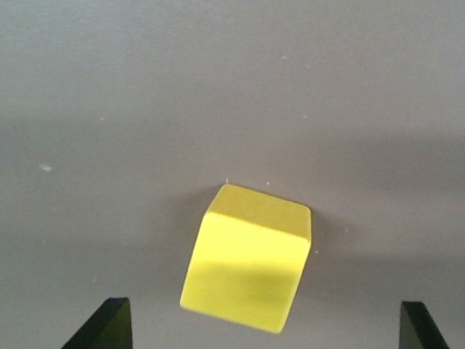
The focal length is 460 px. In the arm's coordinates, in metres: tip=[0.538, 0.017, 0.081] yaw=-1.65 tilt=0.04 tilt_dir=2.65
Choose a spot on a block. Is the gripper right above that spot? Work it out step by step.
Block: pixel (251, 251)
Spot straight below the gripper: (276, 264)
Error right in the image ≈ -0.012 m
Error up in the image ≈ 0.006 m
Image right, in the arm's axes = (cos(yaw), sin(yaw)) = (cos(-1.65), sin(-1.65)) = (-0.079, -0.997)
Image up, in the arm's axes = (-sin(yaw), cos(yaw)) = (0.997, -0.079)
Move = error right × image right + error up × image up = -0.012 × (-0.079, -0.997) + 0.006 × (0.997, -0.079) = (0.007, 0.011) m
Target = tip + move = (0.538, 0.017) + (0.007, 0.011) = (0.545, 0.028) m
Length of the move = √(0.007² + 0.011²) = 0.013 m
Lined up (within 0.02 m)? 0.013 < 0.02, so yes
